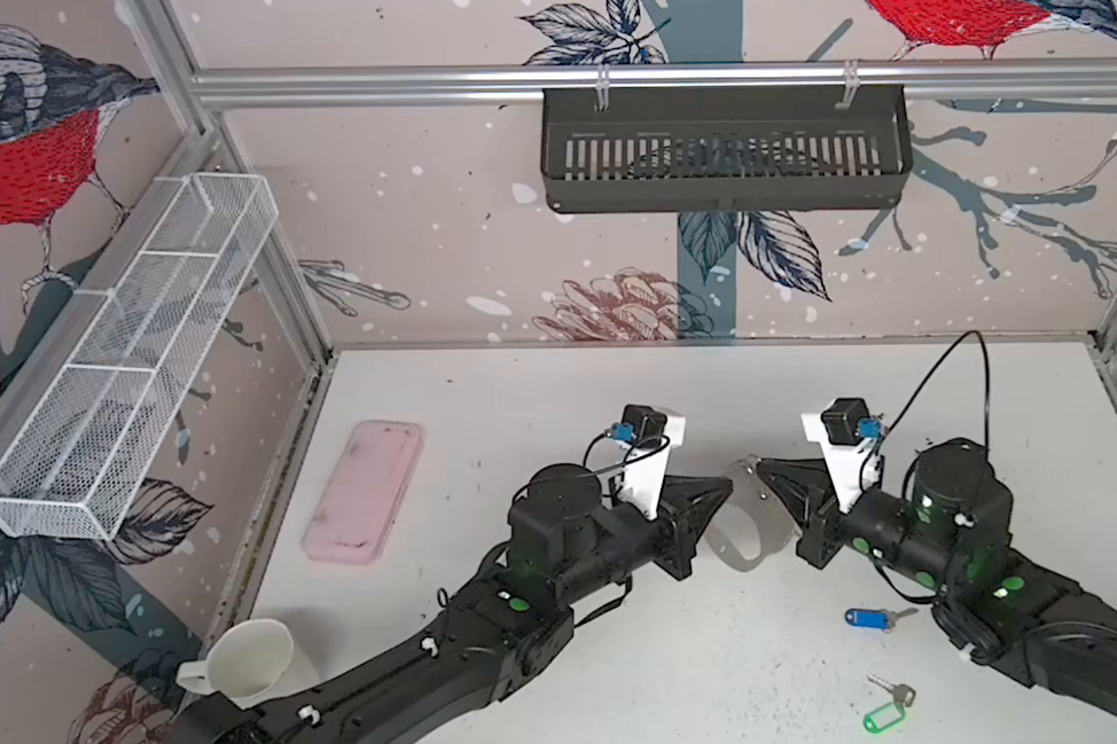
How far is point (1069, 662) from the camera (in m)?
0.566
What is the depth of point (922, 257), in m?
1.189
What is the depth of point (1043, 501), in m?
1.066
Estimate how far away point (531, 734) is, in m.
0.878
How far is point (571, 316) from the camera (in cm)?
126.8
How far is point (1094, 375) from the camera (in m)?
1.206
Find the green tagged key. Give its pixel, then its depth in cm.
(884, 717), 88.3 cm
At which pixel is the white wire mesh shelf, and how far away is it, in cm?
(168, 290), 87.9 cm
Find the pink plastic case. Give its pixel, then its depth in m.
(353, 521), 1.030 m
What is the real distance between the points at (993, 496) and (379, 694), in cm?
43.6
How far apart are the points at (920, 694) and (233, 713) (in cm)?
68.2
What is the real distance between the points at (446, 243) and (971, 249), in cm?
73.9
